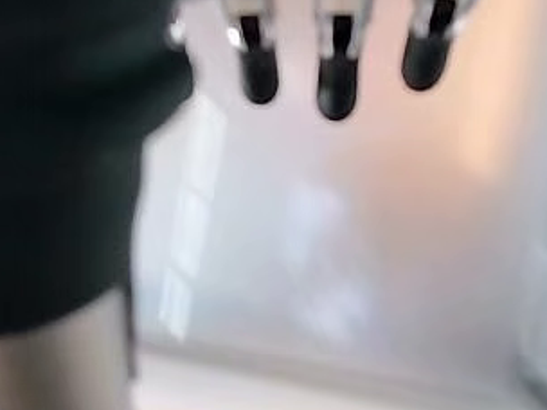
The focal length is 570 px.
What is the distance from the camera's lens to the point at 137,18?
0.216ft

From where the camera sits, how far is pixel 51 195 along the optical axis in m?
0.084

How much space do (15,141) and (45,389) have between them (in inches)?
2.34

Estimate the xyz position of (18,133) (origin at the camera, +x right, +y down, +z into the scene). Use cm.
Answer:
(-3.3, -0.9, 7.3)

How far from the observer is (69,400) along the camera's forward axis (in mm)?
116

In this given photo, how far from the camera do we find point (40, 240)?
88mm

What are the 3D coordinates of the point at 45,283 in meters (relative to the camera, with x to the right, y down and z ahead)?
(-0.038, 0.013, 0.094)

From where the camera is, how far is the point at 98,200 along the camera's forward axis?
0.291ft

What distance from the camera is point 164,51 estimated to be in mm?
80

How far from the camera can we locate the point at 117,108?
0.260 feet

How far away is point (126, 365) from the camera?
0.416 feet

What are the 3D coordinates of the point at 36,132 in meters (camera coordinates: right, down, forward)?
(-0.031, -0.010, 0.075)

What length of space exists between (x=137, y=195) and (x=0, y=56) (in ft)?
0.135

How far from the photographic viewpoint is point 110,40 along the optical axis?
0.216 feet
